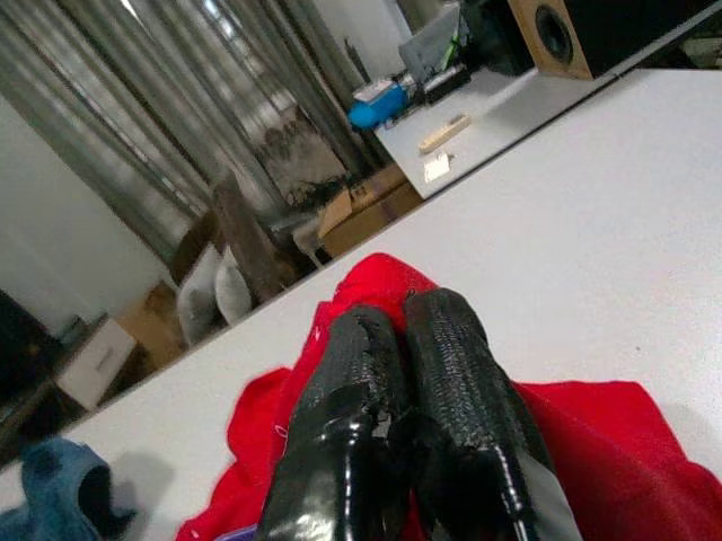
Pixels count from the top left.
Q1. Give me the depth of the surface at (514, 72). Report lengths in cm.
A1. It's about 102.8 cm away.

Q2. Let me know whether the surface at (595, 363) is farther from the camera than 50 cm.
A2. No

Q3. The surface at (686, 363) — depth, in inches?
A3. Roughly 12.0 in from the viewpoint.

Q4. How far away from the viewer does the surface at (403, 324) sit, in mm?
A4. Estimated at 85 mm.

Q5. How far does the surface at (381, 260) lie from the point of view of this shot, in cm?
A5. About 11.7 cm from the camera.

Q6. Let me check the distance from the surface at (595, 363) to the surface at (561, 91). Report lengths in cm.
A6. It's about 63.9 cm.

